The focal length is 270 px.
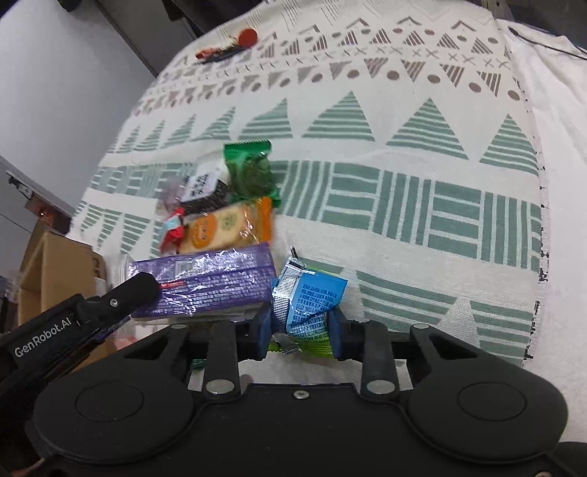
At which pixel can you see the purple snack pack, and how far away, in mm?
[217, 286], 173 mm

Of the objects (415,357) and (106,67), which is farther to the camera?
(106,67)

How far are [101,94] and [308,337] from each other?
5.187 feet

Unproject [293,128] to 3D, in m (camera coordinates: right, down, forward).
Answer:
(-0.007, -0.111, 0.255)

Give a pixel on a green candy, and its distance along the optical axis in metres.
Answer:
[251, 173], 0.213 metres

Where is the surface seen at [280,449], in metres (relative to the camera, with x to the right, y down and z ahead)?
(-0.004, 0.038, 0.039)

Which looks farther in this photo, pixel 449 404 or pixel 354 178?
pixel 354 178

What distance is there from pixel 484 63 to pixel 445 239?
24.0 cm

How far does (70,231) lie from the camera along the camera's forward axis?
38.5cm

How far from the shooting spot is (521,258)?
145 mm

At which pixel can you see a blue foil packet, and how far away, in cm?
(312,305), 12.7 cm

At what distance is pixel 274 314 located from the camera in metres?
0.127

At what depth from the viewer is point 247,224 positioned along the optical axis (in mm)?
202

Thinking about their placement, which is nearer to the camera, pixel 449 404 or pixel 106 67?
pixel 449 404

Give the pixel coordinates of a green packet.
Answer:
(308, 347)

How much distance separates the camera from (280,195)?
8.93 inches

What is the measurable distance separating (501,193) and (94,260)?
1.397ft

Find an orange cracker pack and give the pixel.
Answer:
(228, 229)

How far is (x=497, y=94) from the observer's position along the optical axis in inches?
7.66

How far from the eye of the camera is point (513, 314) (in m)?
0.134

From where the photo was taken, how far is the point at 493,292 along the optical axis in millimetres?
145

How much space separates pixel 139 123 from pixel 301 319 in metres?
0.507
